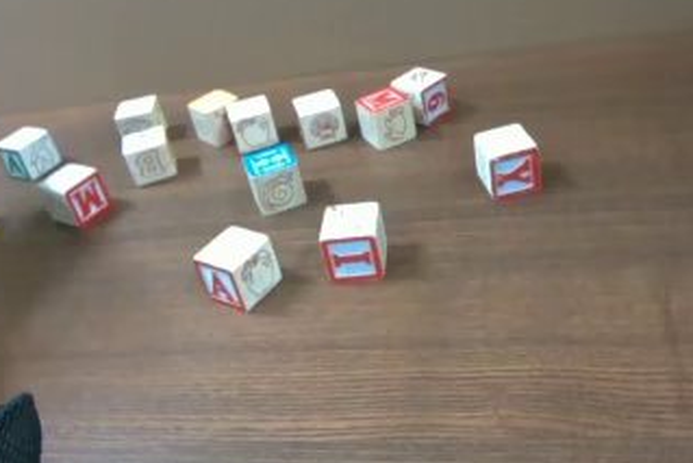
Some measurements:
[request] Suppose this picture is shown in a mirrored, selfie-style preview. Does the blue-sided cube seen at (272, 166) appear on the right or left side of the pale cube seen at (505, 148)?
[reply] right
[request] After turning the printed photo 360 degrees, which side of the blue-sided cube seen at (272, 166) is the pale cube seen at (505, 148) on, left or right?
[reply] right
